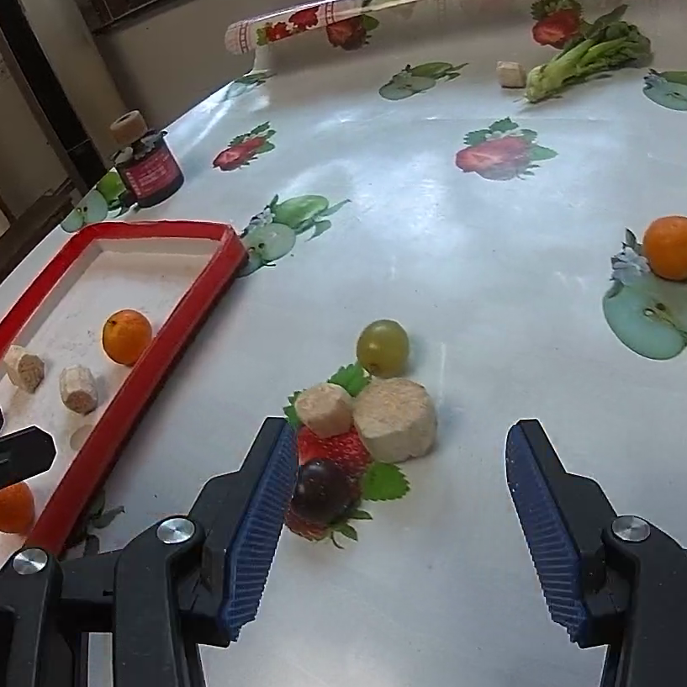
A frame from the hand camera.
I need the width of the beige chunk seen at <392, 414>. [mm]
34 millimeters
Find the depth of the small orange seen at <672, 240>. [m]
0.238 meters
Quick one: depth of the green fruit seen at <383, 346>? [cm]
24.5 centimeters
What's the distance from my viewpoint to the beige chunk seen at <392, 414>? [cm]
20.8 centimeters
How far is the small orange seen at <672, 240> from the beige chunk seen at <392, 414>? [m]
0.165 meters
